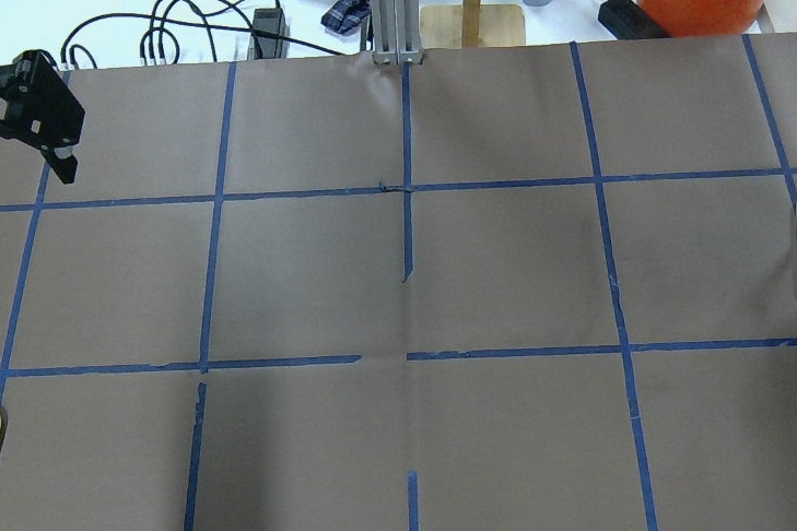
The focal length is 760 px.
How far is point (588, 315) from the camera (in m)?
0.895
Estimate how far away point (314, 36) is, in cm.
121.5
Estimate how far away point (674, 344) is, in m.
0.871
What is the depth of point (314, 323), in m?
0.907
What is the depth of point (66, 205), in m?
0.998
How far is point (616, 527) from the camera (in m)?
0.792
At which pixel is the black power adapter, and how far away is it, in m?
(269, 38), 1.177 m
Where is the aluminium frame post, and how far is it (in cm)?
(395, 0), 97.2 cm
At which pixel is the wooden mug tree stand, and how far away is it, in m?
(475, 23), 1.150 m
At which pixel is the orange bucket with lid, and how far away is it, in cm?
(686, 7), 109.9 cm
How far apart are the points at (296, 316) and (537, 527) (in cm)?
36.9
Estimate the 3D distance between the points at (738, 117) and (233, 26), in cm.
77.0
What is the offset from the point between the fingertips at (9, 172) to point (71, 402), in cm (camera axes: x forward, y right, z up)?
31.9, -8.9, -18.4
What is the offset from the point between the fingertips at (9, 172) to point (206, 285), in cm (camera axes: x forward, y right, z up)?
38.0, 5.2, -4.2
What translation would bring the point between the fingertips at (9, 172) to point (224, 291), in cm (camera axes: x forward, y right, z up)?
37.5, 7.6, -5.0
